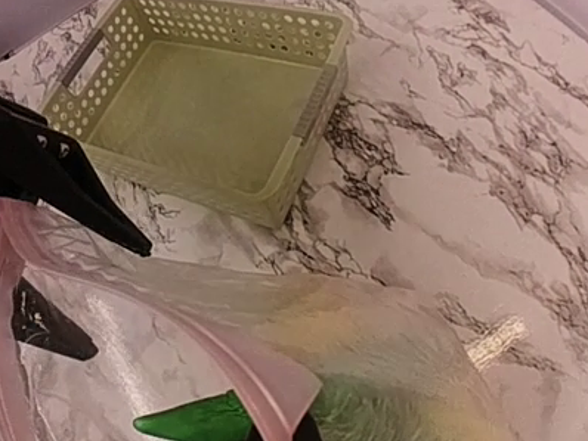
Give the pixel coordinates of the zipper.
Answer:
(189, 328)

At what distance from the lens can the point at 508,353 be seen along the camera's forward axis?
38.7 centimetres

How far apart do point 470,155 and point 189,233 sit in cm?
28.0

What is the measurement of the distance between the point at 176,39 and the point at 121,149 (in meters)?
0.160

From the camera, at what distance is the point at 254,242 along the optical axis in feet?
1.543

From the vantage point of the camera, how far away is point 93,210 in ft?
0.630

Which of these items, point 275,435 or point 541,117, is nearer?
point 275,435

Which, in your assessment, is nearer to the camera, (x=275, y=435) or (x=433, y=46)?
(x=275, y=435)

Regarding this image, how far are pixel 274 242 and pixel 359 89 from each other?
0.188m

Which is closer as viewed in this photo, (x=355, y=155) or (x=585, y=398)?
(x=585, y=398)

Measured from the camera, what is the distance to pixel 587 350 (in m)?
0.372

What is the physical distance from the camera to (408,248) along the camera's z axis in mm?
442

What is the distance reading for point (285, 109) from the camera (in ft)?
1.714

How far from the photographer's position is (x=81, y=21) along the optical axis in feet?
2.207

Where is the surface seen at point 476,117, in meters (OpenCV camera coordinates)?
(0.183, -0.101, 0.481)

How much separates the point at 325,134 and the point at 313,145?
3.1 cm

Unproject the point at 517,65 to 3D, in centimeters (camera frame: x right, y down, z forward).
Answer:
(24.3, -16.3, 49.7)

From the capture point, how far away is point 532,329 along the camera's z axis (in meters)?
0.390
